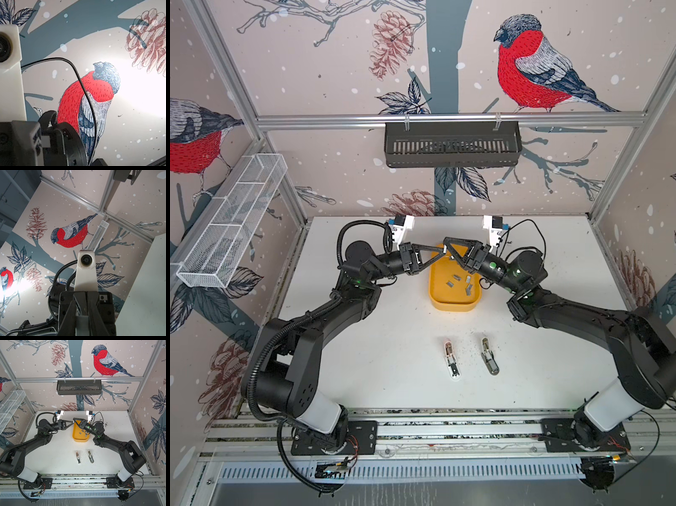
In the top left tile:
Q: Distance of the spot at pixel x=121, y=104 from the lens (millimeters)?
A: about 835mm
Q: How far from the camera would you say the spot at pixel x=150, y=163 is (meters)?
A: about 0.941m
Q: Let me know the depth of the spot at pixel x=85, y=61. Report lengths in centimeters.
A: about 75.6cm
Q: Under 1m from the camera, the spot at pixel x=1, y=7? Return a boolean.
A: true
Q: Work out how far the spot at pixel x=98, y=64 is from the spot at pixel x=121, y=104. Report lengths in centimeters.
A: about 15.1cm
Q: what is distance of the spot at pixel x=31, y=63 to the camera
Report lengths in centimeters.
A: about 69.6cm
